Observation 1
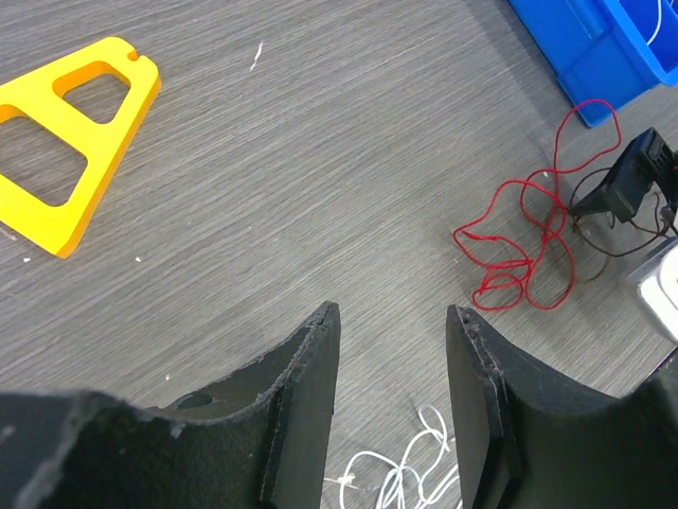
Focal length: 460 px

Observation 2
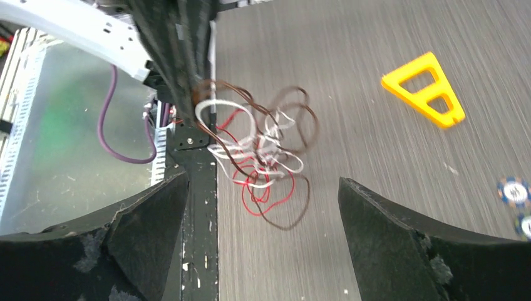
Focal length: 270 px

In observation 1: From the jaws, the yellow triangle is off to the left as seen in the photo.
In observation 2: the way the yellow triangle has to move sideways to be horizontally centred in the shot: left.
